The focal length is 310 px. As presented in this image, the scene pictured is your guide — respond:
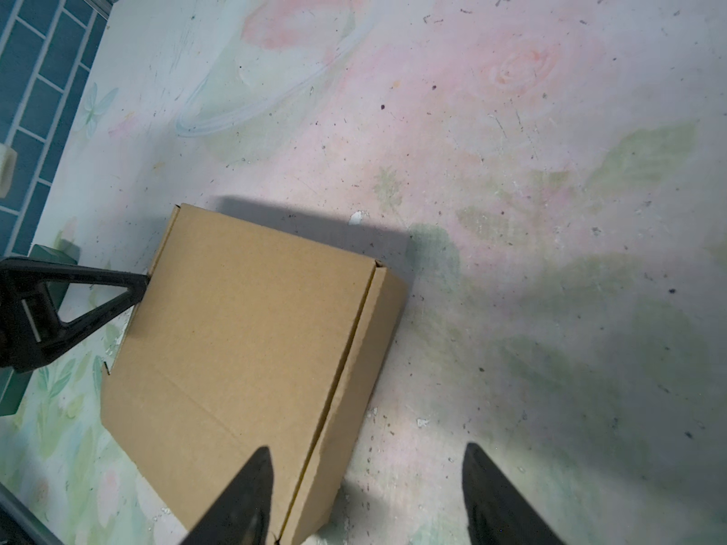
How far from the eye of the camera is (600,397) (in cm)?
14.8

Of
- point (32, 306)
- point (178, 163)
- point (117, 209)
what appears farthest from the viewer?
point (117, 209)

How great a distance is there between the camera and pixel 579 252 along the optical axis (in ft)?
0.550

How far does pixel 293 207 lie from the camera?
264 mm

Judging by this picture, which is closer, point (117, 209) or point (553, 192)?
point (553, 192)

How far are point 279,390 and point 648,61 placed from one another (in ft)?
0.889

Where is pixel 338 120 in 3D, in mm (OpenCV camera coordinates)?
(-21, -120, 266)

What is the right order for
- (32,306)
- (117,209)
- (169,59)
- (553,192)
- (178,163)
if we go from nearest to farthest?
(553,192) < (32,306) < (178,163) < (117,209) < (169,59)

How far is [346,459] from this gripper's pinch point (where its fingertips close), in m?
0.104

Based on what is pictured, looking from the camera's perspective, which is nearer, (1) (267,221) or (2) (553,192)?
(2) (553,192)

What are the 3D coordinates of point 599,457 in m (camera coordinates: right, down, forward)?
(0.111, 0.082, 0.142)

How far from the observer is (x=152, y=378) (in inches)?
8.82

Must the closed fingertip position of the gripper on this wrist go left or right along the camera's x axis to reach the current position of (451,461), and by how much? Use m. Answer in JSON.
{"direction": "right", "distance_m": 0.050}

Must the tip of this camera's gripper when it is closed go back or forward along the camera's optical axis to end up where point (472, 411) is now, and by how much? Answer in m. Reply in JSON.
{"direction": "forward", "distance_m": 0.076}

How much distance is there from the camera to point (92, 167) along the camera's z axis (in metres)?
0.453

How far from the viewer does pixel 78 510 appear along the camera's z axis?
0.941 ft

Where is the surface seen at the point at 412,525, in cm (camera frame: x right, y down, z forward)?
(2.7, 13.2, 16.6)

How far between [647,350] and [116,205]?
528 millimetres

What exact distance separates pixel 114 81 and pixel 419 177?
55.3 cm

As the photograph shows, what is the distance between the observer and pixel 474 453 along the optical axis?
0.088 m

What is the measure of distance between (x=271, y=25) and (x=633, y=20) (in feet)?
1.060

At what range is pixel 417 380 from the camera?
0.185m

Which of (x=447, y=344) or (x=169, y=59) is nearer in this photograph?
(x=447, y=344)

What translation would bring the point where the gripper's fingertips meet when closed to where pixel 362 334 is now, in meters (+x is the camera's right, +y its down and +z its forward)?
(0.001, -0.023, 0.069)

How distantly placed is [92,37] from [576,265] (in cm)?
87.2

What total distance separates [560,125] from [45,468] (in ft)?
1.845

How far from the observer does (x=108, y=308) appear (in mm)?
238
